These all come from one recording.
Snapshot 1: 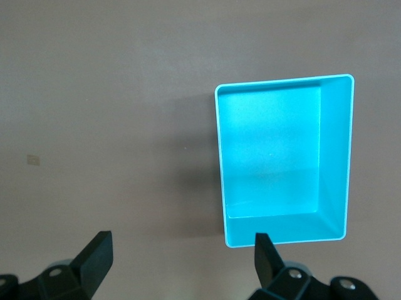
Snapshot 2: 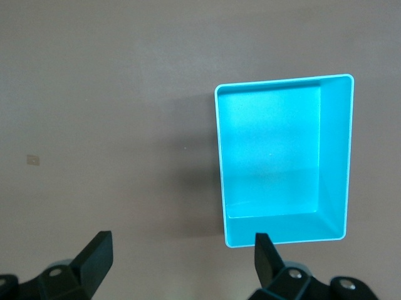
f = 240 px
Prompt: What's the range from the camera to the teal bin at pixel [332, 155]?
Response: About 0.490 m.

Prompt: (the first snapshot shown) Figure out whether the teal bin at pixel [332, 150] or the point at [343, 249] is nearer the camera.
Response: The teal bin at pixel [332, 150] is closer to the camera.

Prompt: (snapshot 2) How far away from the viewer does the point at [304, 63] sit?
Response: The depth is 0.504 m.

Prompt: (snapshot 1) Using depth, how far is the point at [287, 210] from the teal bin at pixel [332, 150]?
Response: Best guess: 0.177 m.

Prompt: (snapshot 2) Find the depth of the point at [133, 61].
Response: 0.508 m from the camera.

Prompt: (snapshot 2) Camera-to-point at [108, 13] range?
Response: It's about 0.489 m away.

